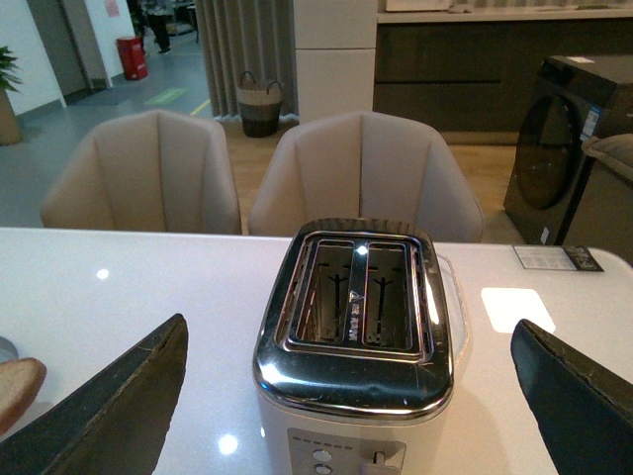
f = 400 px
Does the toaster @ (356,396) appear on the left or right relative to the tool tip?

right

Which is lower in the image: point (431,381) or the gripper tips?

Point (431,381)

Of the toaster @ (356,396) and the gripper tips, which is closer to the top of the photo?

The gripper tips

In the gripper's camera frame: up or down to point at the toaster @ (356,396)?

down

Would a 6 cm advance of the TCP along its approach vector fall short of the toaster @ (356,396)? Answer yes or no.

Yes

